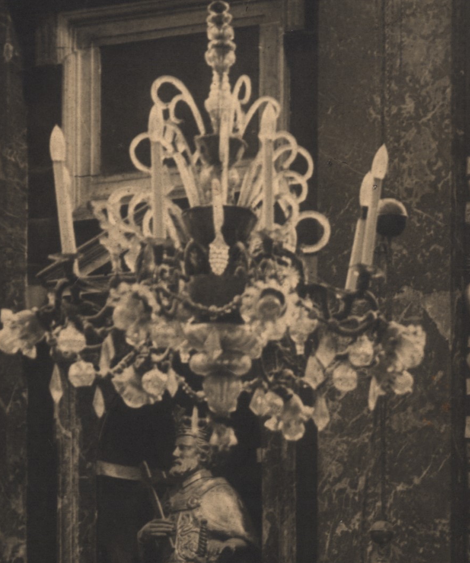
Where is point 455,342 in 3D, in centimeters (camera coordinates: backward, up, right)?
(-769, -26, 95)

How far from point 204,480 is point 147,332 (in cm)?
246

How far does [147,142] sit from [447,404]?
2054 mm

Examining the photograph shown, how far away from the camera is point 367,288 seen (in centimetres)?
554

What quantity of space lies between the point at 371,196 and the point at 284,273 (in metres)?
0.37

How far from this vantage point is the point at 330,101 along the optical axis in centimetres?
802

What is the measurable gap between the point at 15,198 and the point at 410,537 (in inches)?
100

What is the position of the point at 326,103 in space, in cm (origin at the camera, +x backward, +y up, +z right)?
(-803, 80, 41)

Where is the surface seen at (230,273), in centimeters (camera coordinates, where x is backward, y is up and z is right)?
(-564, 3, -1)

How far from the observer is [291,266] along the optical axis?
18.3 feet

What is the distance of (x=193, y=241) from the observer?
5.66m

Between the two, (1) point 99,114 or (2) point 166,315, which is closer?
(2) point 166,315

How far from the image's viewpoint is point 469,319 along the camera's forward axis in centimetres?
773

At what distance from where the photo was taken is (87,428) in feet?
27.6

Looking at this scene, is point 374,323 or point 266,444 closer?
point 374,323

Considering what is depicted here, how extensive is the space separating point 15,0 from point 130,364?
11.1 feet

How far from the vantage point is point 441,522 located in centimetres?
763

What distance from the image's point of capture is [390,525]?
301 inches

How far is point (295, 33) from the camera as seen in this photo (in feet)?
26.8

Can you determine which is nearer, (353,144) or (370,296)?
(370,296)

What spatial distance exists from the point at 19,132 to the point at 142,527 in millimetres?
1994
